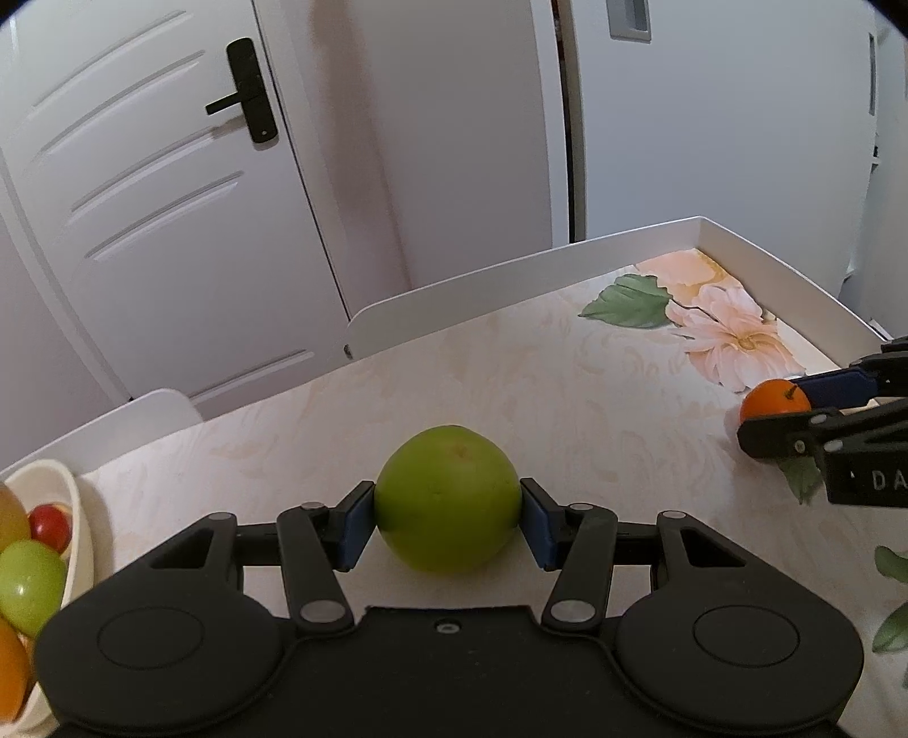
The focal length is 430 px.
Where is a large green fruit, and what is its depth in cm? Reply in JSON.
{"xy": [449, 490], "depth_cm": 12.0}
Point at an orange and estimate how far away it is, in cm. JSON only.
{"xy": [773, 395], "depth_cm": 15.0}
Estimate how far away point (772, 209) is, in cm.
38.9
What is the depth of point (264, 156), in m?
0.817
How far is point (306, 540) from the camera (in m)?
0.085
